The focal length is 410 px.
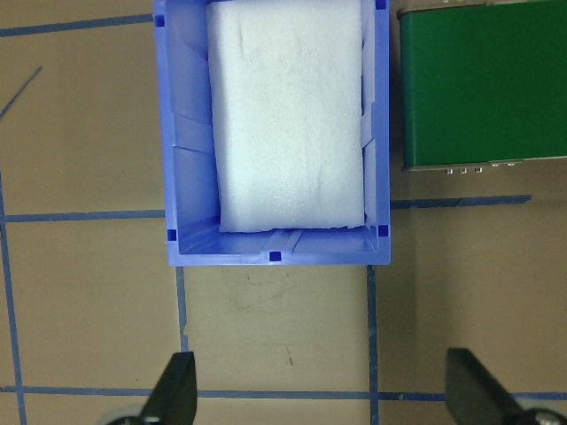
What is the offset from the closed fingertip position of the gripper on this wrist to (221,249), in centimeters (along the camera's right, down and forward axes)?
(-7.4, -2.4, 23.1)

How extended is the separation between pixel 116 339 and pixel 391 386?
35.8cm

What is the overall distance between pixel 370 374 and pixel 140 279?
315mm

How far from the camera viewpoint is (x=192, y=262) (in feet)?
1.207

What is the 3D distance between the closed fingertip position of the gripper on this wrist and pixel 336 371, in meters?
0.382

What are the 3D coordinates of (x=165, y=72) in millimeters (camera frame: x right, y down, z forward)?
(-107, -125, 363)

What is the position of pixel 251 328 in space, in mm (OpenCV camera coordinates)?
(-44, 145, 519)

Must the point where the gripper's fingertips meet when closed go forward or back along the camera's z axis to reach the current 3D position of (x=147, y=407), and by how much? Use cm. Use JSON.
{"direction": "back", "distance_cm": 4.8}

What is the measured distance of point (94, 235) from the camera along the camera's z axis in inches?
20.90

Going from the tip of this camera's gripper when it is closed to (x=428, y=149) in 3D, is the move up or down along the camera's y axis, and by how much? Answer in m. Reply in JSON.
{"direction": "up", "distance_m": 0.122}

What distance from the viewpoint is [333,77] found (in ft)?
1.467

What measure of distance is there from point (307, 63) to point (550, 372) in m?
0.459

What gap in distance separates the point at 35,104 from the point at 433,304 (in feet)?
1.824

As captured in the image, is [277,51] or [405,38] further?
[277,51]

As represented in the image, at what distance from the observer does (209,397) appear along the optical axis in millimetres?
534

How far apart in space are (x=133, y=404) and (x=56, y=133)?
14.51 inches

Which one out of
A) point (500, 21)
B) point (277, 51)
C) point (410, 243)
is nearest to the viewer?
point (500, 21)

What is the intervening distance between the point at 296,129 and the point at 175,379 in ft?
1.194

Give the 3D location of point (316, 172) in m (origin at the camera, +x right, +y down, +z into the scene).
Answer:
(0.034, -0.047, 0.458)

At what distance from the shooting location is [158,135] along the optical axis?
50.9 cm

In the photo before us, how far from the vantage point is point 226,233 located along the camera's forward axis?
474 millimetres

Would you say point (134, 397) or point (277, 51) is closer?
point (277, 51)

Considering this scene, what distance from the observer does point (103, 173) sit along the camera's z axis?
52.2cm

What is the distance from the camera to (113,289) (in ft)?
1.754

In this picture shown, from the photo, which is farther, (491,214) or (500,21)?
(491,214)

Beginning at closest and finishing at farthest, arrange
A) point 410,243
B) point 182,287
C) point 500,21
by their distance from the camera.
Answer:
1. point 500,21
2. point 410,243
3. point 182,287

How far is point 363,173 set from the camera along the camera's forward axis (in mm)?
450
